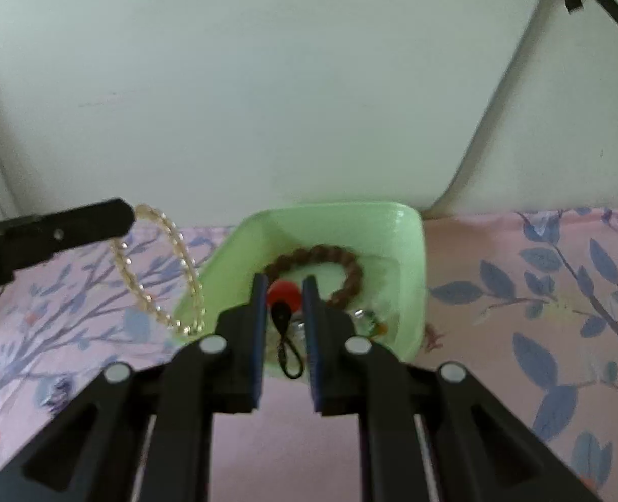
Camera distance of point (111, 314)? In inches, please. Reply in plain English.
12.1 in.

In this picture, how far from the camera is point (372, 61)? In inches, please. Reply in plain English.
8.0 in.

I'd like to know the distance between point (389, 292) and point (339, 245). In inches, please. Reply in plain English.
It comes to 2.9 in.

